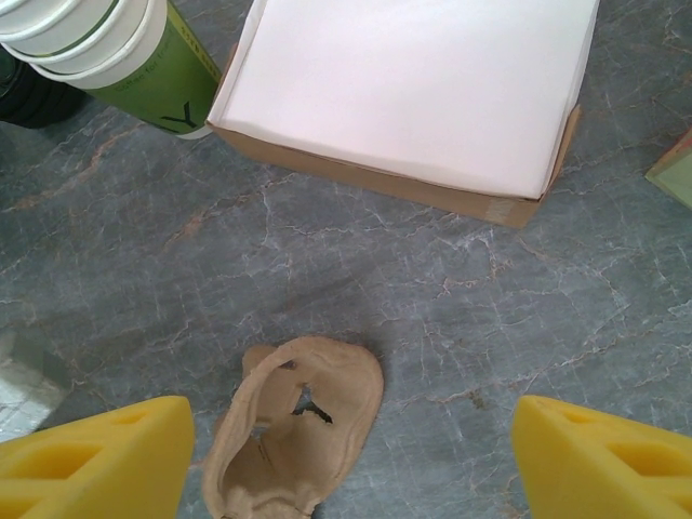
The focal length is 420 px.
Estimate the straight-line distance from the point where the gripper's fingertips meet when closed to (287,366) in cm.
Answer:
18.4

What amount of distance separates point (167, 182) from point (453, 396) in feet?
0.866

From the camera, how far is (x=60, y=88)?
0.333m

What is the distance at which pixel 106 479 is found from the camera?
6.3 cm

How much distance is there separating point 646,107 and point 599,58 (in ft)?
0.144

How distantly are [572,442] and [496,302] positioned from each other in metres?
0.203

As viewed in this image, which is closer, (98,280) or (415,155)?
(415,155)

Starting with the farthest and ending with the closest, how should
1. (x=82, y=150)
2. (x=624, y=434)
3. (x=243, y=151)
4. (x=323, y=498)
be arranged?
(x=82, y=150), (x=243, y=151), (x=323, y=498), (x=624, y=434)

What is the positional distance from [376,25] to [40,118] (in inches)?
11.12

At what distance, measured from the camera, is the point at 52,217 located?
0.351m

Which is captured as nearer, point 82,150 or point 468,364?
point 468,364

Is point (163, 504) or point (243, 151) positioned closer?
point (163, 504)

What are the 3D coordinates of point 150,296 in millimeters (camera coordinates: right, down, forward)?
(-151, 31, 319)

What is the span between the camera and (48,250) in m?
0.347

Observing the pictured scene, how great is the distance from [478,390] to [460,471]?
0.050m

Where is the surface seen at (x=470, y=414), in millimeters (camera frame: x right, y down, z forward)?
(74, 98, 259)

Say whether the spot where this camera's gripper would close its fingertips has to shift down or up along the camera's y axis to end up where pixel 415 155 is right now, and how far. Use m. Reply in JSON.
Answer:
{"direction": "up", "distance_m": 0.093}

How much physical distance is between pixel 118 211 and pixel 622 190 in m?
0.364

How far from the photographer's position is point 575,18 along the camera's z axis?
23.9 centimetres

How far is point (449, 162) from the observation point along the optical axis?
0.237 metres

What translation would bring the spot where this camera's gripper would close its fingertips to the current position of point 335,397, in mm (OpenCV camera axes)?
(-9, 53, 170)

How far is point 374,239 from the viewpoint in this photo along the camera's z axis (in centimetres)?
28.9

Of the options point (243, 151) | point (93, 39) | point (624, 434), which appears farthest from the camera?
point (243, 151)

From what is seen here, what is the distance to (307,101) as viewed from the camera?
263 mm

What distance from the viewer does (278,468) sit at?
0.842 feet

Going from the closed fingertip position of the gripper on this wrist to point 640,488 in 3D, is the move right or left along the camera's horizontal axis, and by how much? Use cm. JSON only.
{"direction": "right", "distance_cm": 3.9}

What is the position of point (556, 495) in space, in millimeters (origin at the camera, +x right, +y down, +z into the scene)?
(37, 43, 76)
